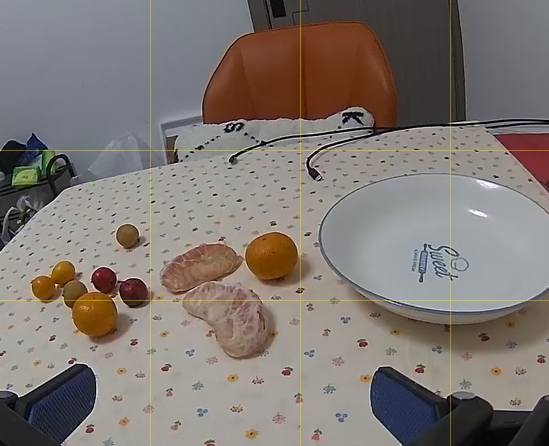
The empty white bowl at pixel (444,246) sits 36.3 centimetres from the camera.
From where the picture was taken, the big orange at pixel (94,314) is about 32.4 centimetres away.
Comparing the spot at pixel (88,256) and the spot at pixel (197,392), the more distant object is the spot at pixel (88,256).
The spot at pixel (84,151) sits 193.8 centimetres from the camera.
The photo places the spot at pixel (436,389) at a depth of 24.3 centimetres.
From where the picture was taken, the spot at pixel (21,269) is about 46.5 centimetres away.
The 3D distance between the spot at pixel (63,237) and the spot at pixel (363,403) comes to 44.6 centimetres.
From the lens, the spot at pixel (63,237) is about 52.3 centimetres away.
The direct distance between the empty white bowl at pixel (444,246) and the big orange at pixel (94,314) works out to 30.6 centimetres.
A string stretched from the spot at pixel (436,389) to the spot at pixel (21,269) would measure 47.5 centimetres.
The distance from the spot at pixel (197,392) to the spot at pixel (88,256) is 26.5 centimetres.
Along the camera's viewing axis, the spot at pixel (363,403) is 24.4 centimetres out.
